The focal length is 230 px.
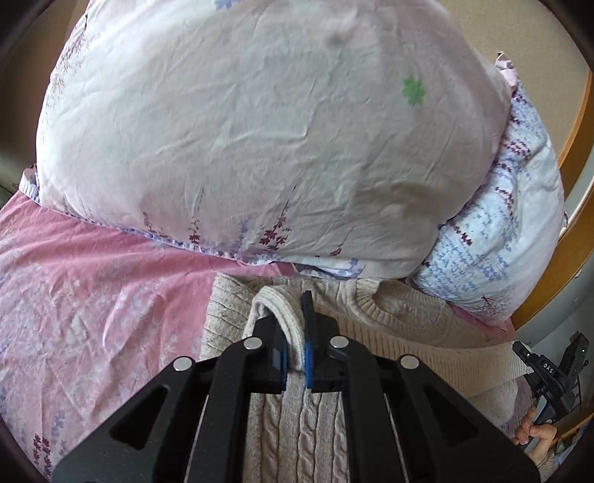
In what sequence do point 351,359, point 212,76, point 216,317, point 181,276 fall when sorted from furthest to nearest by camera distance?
point 181,276 → point 216,317 → point 212,76 → point 351,359

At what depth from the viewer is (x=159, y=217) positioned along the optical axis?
0.494 ft

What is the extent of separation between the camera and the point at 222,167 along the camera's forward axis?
13.2 centimetres

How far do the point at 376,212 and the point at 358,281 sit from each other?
0.090m

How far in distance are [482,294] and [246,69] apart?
16.54 inches

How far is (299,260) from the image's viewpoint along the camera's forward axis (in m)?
0.226

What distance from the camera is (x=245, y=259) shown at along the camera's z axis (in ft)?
0.740

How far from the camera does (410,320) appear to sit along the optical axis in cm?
26.4

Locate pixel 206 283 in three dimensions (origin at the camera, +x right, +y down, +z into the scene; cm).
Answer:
(-8.1, 3.7, 19.5)

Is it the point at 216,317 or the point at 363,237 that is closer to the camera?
the point at 216,317

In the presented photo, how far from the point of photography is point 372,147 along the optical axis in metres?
0.135

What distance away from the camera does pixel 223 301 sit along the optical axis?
0.552 ft

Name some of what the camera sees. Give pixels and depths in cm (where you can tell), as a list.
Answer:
- plump floral pillow (260,130): 12.1 cm
- pink bed sheet (93,297)
- cream cable-knit sweater (401,327)

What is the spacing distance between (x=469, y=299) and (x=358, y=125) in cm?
33.6

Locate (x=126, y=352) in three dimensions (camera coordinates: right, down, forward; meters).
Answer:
(-0.128, 0.084, 0.123)

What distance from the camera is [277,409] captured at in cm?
12.4

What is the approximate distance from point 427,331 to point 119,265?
1.228 ft

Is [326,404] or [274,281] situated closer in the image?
[326,404]
